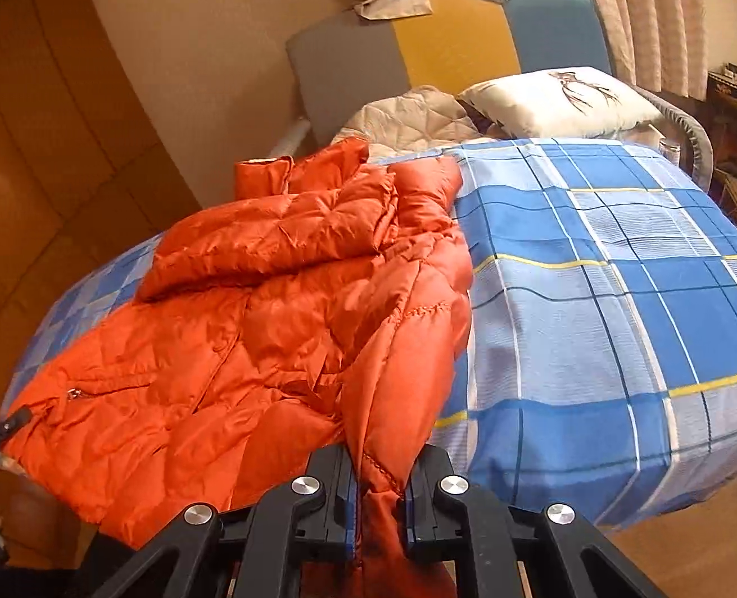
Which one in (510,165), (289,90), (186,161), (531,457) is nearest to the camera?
(531,457)

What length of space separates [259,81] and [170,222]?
34.67 inches

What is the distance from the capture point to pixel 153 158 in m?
1.540

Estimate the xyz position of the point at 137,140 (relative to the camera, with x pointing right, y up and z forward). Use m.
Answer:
(-1.213, 0.870, 1.407)

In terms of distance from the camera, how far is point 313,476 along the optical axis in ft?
0.263

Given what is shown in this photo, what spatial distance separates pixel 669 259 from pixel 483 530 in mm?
402

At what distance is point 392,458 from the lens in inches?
3.35

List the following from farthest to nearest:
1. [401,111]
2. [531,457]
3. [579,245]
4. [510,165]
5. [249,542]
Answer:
[401,111] > [510,165] > [579,245] > [531,457] > [249,542]

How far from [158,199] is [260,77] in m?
0.822

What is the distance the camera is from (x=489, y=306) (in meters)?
0.298

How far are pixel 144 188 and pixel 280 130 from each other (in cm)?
76.8

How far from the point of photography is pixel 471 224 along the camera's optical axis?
39.5cm

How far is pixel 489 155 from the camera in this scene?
0.527m

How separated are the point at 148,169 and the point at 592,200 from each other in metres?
1.931

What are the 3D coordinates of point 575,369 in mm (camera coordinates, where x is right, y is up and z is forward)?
(165, -53, 240)

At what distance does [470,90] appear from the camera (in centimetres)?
82.9

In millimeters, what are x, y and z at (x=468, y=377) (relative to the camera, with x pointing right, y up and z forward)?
(78, -61, 260)

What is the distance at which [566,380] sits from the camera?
0.773 ft

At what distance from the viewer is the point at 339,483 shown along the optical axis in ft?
0.256

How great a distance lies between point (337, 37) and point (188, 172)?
1.224 meters

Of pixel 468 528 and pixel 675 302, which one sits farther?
pixel 675 302

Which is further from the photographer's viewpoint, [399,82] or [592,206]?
[399,82]

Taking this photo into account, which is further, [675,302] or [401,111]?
[401,111]
